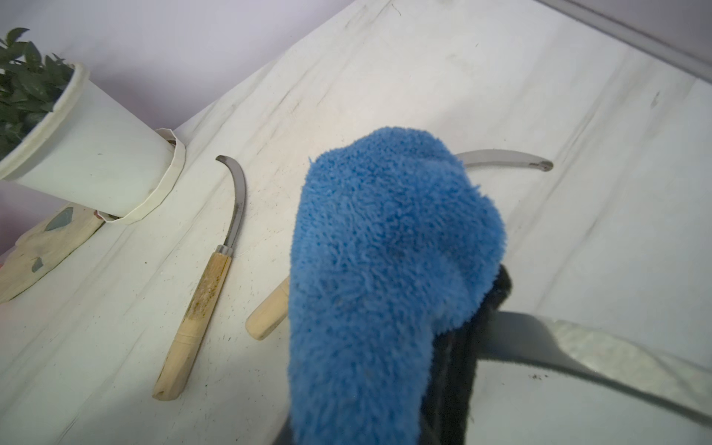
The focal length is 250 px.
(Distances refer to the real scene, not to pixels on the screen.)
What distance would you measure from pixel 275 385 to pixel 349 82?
1.093 feet

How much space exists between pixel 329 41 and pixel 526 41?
0.272 metres

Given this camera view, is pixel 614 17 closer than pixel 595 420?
No

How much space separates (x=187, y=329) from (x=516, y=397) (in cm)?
27.2

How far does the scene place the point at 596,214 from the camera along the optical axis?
0.178 m

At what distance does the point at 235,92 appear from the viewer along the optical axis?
0.439m

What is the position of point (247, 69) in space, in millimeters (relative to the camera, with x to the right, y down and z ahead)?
(-189, -251, 455)

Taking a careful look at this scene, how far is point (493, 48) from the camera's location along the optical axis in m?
0.273

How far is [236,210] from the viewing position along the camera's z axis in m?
0.306

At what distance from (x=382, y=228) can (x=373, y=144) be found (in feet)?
0.107

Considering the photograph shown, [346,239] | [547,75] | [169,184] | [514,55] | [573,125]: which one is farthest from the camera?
[169,184]

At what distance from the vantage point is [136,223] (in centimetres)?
38.2

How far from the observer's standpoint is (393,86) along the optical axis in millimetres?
304

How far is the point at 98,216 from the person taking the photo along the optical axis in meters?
0.403

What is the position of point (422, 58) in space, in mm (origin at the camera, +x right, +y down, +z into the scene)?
(87, -182, 306)

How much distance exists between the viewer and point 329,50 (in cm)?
38.6

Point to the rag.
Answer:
[385,269]

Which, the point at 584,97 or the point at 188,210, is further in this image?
the point at 188,210
